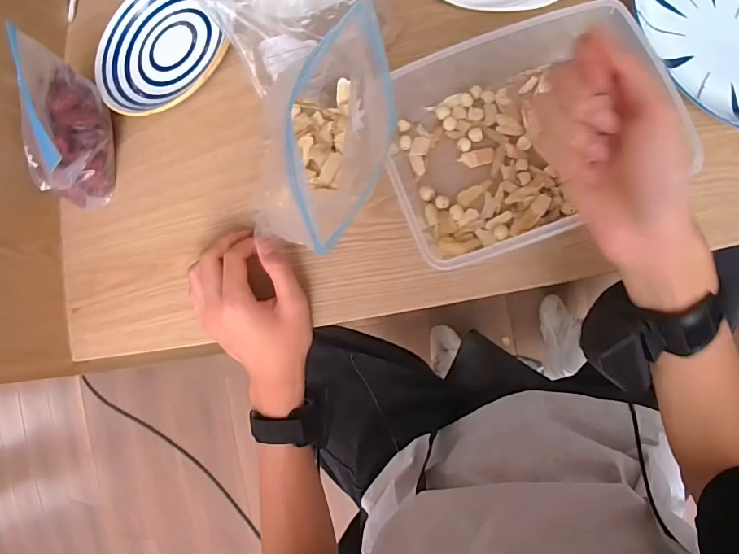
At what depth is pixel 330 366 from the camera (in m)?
0.66

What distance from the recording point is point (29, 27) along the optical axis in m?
0.47

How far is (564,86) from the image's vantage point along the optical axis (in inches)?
9.08

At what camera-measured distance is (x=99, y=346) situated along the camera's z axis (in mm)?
479

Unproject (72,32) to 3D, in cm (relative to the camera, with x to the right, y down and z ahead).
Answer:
(-39.7, -33.2, 52.9)

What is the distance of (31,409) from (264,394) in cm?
170.6

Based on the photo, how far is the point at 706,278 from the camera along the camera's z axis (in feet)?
0.76

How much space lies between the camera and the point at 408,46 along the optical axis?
0.41 meters

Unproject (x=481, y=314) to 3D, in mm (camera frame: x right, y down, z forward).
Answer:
(275, 93, 1203)

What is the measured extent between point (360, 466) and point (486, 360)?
21.9 cm

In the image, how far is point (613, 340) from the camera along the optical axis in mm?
256

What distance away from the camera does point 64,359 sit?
0.48m

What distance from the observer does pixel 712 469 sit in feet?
0.98

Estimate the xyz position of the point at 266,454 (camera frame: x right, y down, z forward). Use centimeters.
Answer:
(-8.6, 15.1, 40.0)

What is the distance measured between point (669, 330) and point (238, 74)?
0.43m
